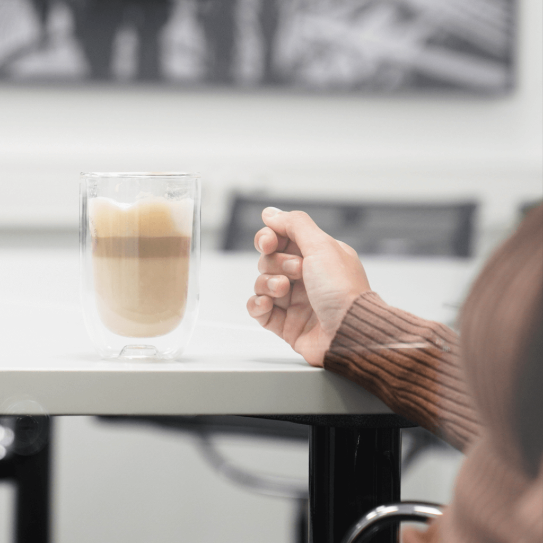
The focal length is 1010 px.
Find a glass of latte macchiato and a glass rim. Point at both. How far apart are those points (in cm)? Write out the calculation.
Glass of latte macchiato: pixel (140, 262), depth ≈ 66.7 cm
Glass rim: pixel (139, 175), depth ≈ 67.6 cm
Gap across the image ≈ 5.8 cm
Depth gap = 67.6 - 66.7 = 0.9 cm
Straight-line distance = √(gap across the image² + depth gap²) = √(5.8² + 0.9²) = 5.9 cm
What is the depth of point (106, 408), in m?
0.621
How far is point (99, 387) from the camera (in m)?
0.623
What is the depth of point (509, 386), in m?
0.512
